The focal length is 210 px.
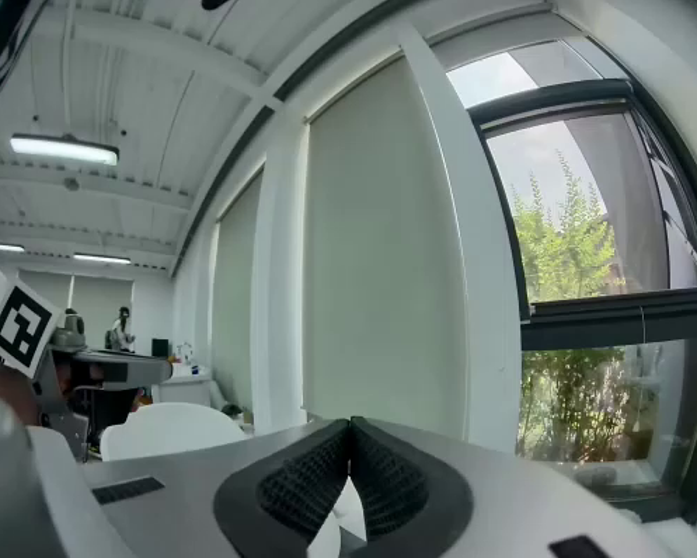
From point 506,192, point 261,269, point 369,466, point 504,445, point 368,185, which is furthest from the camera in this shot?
point 261,269

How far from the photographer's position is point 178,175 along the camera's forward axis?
2.278 metres

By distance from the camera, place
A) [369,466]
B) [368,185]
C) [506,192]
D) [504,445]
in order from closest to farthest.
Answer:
[369,466] < [504,445] < [506,192] < [368,185]

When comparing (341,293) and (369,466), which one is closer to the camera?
(369,466)

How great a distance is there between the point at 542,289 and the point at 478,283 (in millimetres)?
352

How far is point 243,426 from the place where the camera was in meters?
1.278

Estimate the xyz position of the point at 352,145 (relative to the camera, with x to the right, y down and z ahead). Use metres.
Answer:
(0.023, -0.705, 1.045)

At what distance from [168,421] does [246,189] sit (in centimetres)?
217.5

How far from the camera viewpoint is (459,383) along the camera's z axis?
51.8 centimetres

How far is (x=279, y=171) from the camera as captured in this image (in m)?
1.193

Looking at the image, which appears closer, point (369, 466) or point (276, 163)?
point (369, 466)

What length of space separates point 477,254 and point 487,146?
64.5cm

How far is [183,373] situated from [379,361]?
1796 millimetres

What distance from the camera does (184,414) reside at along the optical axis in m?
0.994

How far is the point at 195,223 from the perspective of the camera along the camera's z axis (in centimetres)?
310.5

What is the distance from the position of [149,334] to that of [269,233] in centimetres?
613.5

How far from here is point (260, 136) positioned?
1.768m

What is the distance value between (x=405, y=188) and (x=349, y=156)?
444 mm

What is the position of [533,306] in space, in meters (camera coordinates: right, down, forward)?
(0.554, 0.064, 0.514)

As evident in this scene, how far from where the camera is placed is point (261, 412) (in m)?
0.901

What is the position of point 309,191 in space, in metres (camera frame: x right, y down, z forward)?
(-0.231, -0.528, 1.236)

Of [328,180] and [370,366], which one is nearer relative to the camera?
[370,366]

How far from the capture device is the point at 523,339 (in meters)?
0.505
